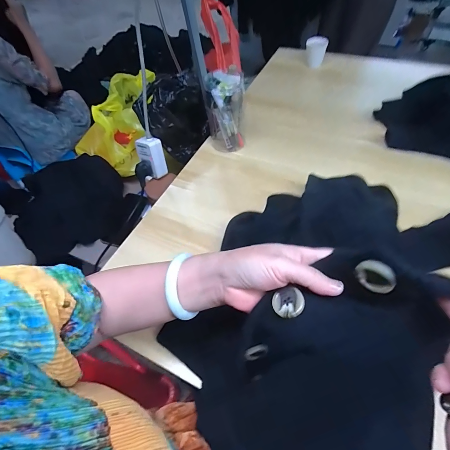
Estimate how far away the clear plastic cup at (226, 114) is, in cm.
60.9
